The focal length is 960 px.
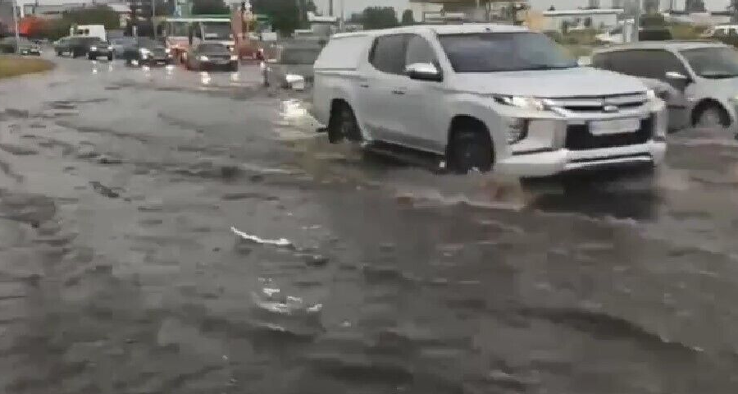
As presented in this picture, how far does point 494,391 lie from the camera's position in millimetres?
4578

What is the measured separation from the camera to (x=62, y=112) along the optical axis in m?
21.2

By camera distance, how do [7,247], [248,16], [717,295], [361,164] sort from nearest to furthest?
[717,295] < [7,247] < [361,164] < [248,16]

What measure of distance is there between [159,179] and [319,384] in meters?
7.26

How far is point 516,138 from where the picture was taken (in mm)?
8808

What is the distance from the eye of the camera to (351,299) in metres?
6.23

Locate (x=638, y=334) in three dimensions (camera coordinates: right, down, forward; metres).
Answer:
(1.51, 0.77, 5.34)

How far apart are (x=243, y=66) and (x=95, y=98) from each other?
22129 mm

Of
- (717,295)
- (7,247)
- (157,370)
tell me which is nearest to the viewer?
(157,370)

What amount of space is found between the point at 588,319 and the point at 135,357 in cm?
260

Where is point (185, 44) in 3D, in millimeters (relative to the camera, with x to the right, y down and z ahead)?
(-10217, -8481, 53375)

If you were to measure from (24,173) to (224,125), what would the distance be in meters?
6.01

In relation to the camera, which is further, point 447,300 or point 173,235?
point 173,235

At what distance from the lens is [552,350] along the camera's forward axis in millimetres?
5123

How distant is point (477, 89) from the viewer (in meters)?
9.36

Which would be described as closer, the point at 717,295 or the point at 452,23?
the point at 717,295

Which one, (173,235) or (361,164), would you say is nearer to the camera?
(173,235)

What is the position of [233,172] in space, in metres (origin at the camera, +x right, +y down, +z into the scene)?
(-1.69, -0.30, 11.88)

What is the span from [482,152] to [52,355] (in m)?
5.27

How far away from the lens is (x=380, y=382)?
15.6 ft

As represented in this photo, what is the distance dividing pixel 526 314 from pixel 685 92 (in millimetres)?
8329

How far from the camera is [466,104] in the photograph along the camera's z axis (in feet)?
31.0

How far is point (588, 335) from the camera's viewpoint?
211 inches
